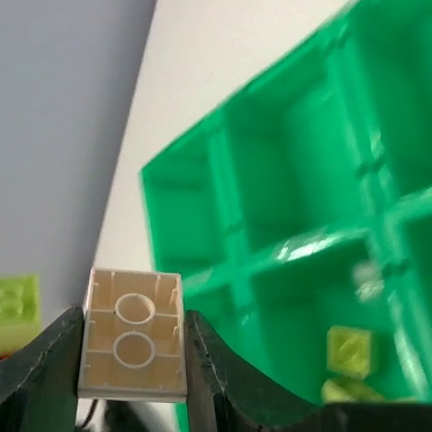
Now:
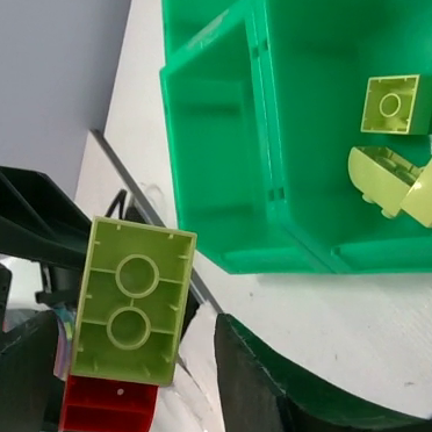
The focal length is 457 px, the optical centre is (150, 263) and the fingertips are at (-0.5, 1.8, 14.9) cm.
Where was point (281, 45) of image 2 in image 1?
[263, 310]
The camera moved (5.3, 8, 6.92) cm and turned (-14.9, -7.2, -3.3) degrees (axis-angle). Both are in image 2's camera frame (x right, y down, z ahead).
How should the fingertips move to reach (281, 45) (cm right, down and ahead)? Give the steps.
In image 1: (263, 310)
Lens distortion: small
With the camera's turn undone = (263, 310) rotated by (14.9, 7.2, 3.3) degrees = (328, 198)
Shift in y = 198 − 45 = 153 px
Pixels from centre = 198 − 263 = -65 px
Depth = (focal length × move down − pixels from centre × move ahead) ÷ shift = (457 × 8 − (-65) × 6.92) ÷ 153 = (3656 − (-449.8)) ÷ 153 = 4105.8 ÷ 153 = 26.8 cm
Right of the camera = (x − centre x) × depth ÷ focal length = (281 − 150) × 26.8 ÷ 457 = 7.7 cm
Down from the camera = (y − centre y) × depth ÷ focal length = (45 − 263) × 26.8 ÷ 457 = -12.8 cm
Offset = (right, down, depth) − fingertips = (7.7, -12.8, 26.8) − (-0.5, 1.8, 14.9) = (8.2, -14.6, 11.9) cm
Between the fingers? no
